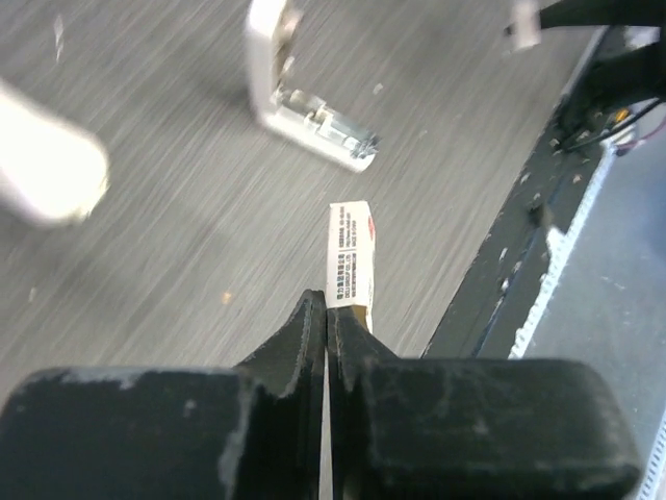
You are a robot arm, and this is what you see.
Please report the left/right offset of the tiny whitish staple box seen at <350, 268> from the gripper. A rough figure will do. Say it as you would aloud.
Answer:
one centimetre to the right
